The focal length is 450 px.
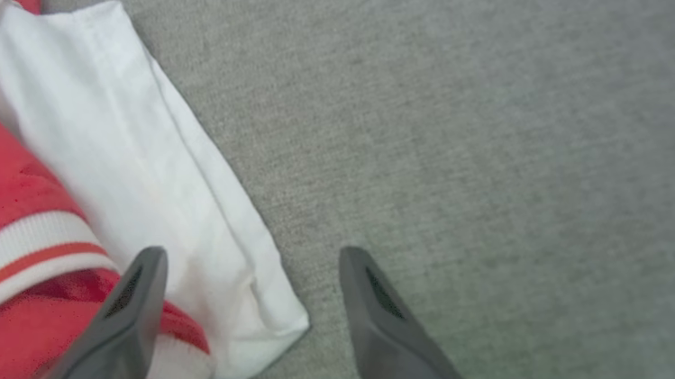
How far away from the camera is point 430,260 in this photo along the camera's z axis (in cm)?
11.4

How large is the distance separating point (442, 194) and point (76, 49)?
0.124 metres

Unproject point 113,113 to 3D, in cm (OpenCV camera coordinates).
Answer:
(-7.0, -2.4, 13.1)

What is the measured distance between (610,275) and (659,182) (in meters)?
0.028

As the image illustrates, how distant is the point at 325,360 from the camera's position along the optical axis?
0.105 metres

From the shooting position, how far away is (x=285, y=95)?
0.459 ft

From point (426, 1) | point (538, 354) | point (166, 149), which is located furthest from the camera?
point (426, 1)

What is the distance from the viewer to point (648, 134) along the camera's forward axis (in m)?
0.126

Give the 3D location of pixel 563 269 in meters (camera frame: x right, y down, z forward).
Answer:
(0.051, 0.019, 0.112)

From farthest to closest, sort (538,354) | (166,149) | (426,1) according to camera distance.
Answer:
1. (426,1)
2. (166,149)
3. (538,354)

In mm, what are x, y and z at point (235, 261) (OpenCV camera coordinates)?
(-27, 19, 114)

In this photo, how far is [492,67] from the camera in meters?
0.139

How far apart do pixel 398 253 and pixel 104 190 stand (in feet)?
0.278

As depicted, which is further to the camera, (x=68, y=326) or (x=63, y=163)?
(x=63, y=163)

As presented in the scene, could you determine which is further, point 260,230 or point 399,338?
point 260,230

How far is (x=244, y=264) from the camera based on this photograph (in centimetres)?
11.4

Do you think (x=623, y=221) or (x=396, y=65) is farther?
(x=396, y=65)

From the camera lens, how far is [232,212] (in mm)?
122

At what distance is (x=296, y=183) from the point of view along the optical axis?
0.414 ft

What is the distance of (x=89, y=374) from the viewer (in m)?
0.064

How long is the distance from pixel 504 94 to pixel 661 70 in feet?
0.130

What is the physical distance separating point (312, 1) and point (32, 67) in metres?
0.095

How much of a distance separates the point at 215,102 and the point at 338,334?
8.2 centimetres
